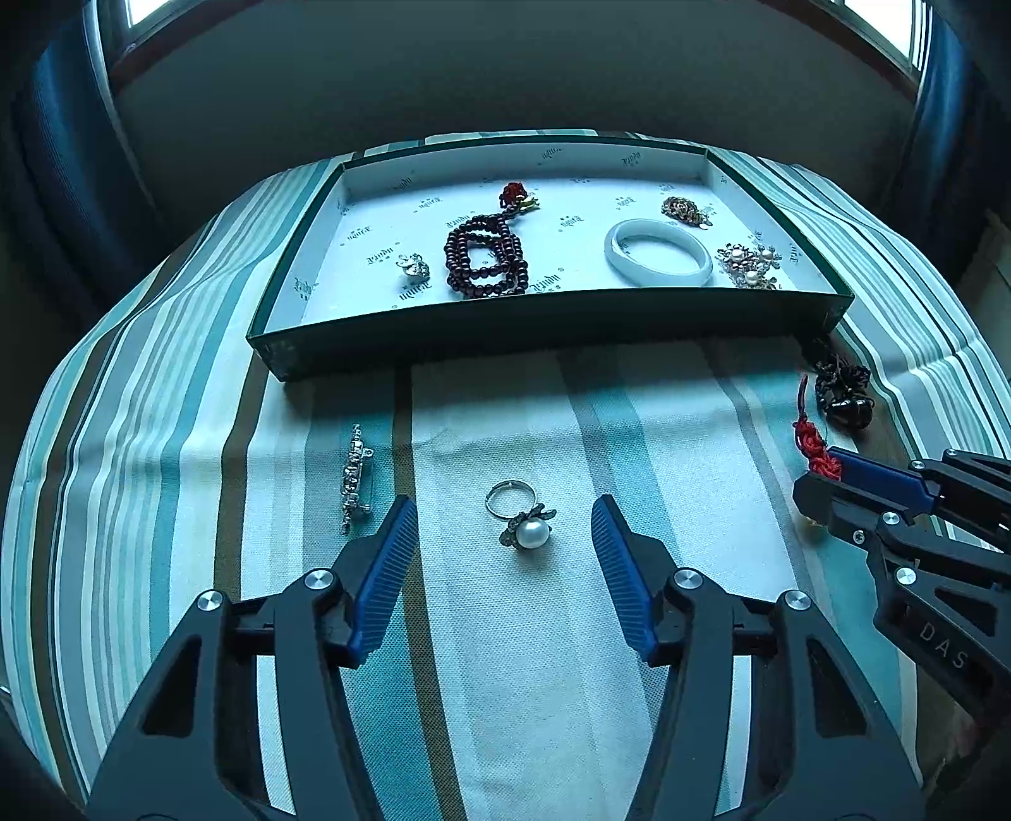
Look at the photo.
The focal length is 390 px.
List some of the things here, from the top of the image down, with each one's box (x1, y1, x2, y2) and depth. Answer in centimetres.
- shallow green box: [247, 135, 854, 381]; 21.3 cm
- dark red bead bracelet: [444, 183, 537, 298]; 22.7 cm
- silver brooch: [661, 196, 712, 229]; 23.8 cm
- white jade bangle: [604, 219, 713, 287]; 19.8 cm
- silver brooch: [717, 243, 782, 290]; 19.8 cm
- silver brooch: [396, 253, 430, 282]; 20.4 cm
- silver brooch: [341, 424, 373, 534]; 13.3 cm
- pearl ring: [485, 479, 557, 549]; 12.2 cm

